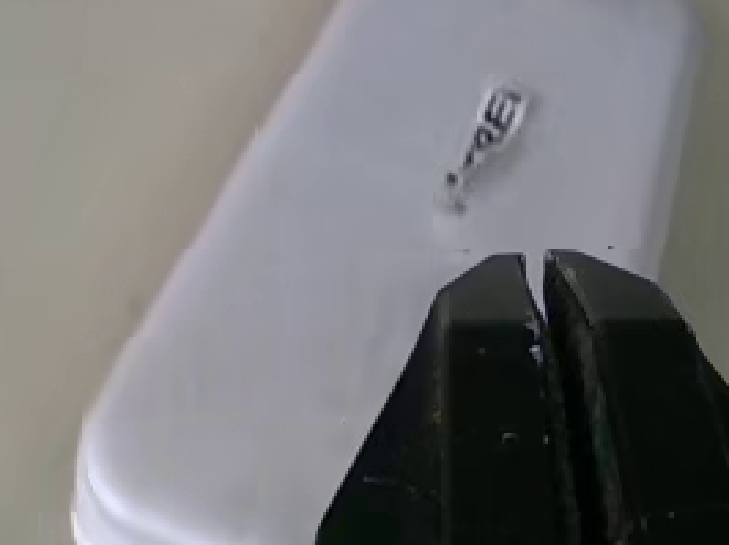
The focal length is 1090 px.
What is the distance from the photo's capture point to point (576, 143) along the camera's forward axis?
25.1cm

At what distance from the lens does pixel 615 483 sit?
65 mm

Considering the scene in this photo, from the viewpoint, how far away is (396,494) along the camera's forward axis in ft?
0.217

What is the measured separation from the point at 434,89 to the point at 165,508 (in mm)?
119

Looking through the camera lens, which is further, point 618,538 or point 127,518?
point 127,518

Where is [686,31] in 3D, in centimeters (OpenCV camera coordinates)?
(8.7, -6.5, 28.5)

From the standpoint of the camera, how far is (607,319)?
77 millimetres

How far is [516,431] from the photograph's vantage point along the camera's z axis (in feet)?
0.225

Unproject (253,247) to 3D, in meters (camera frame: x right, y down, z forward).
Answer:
(-0.021, -0.005, 0.210)

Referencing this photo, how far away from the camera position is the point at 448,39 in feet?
0.850

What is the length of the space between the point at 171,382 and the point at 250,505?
2.6 centimetres

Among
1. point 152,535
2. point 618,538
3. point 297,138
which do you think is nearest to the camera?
point 618,538

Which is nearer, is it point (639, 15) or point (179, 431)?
point (179, 431)

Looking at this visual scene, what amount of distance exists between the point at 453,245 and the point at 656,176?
60 mm

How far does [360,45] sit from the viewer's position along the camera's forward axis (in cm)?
25.0

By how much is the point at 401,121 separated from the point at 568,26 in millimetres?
64

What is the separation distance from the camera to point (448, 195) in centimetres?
23.1

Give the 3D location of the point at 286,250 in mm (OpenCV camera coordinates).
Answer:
(-15, -4, 212)

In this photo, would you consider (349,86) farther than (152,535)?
Yes

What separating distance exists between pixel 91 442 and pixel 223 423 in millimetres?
21

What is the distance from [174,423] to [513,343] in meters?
0.116

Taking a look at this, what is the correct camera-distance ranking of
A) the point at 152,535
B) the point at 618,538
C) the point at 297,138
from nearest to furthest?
the point at 618,538, the point at 152,535, the point at 297,138

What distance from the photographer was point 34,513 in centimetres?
19.0
